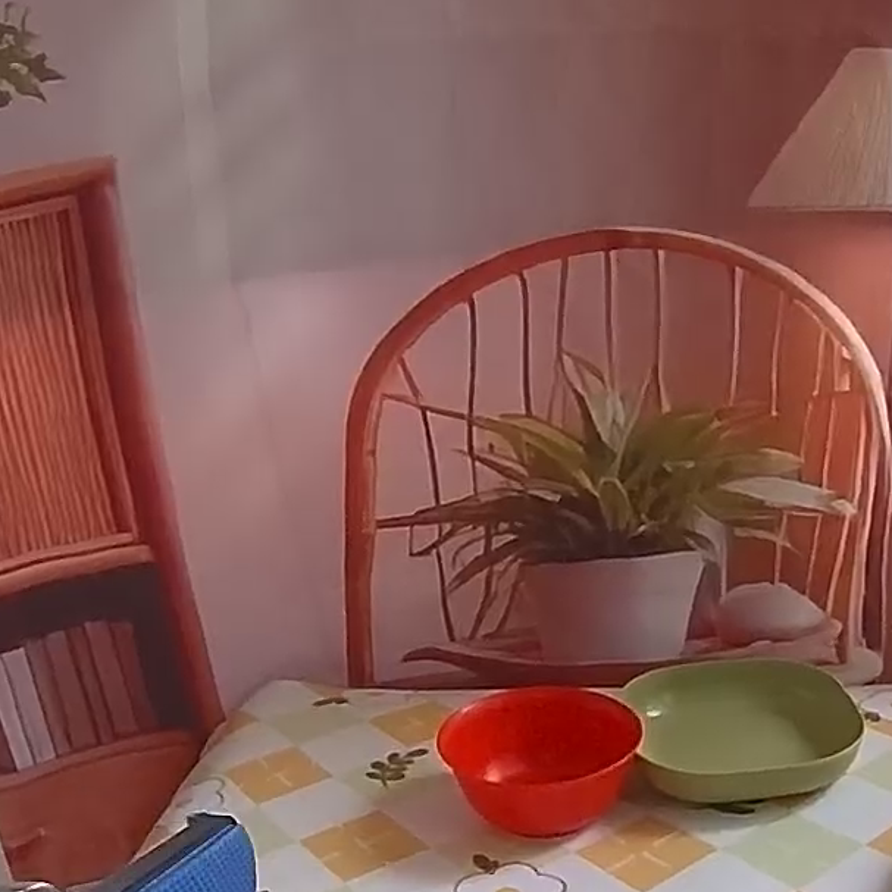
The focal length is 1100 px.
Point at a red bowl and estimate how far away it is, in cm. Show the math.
Position in the image: (513, 745)
Endpoints: (444, 762), (631, 762)
Size in pixels = 631 - 444 = 187 px
Actual size ≈ 11.2 cm
Distance = focal length · actual size / size in pixels = 1100 · 11.2 / 187 = 65.9 cm
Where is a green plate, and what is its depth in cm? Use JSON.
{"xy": [741, 726], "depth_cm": 72.7}
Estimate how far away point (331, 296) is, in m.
0.739
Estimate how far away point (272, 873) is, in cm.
60.0
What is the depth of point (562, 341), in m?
0.775
